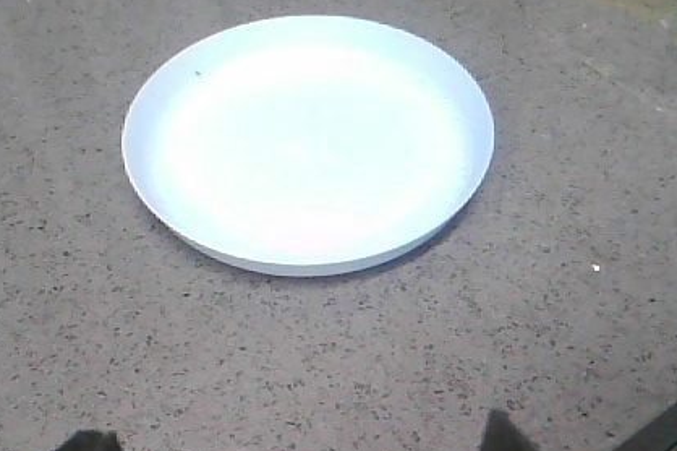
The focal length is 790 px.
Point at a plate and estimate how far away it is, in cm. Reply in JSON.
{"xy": [298, 145], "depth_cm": 41.0}
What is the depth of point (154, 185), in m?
0.386
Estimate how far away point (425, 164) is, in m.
0.396
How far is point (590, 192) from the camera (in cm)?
38.7
